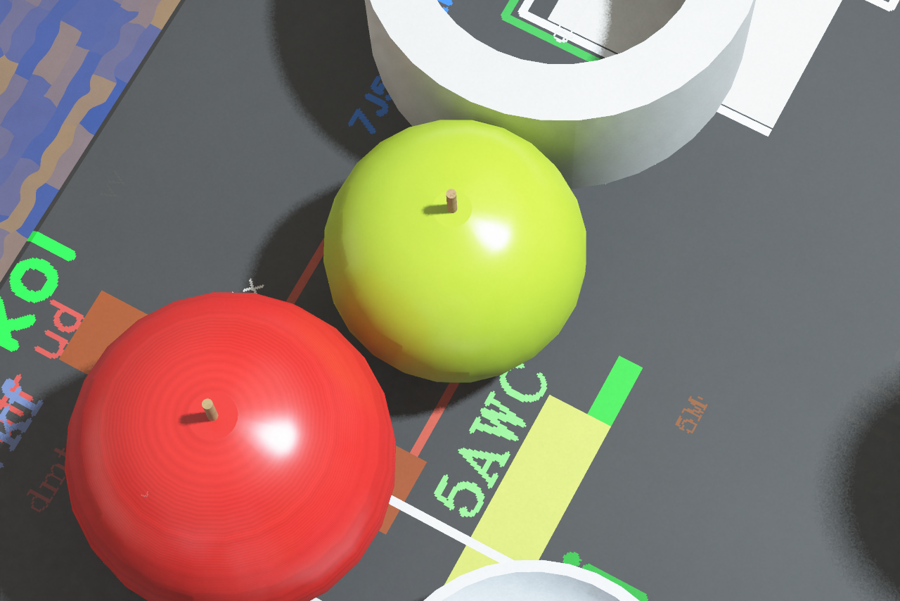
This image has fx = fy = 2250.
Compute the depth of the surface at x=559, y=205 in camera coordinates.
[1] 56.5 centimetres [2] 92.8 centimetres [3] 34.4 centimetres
[1] 56.5 centimetres
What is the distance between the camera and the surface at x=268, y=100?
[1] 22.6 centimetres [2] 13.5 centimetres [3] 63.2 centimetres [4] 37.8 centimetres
[3] 63.2 centimetres
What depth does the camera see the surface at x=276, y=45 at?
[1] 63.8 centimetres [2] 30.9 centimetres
[1] 63.8 centimetres
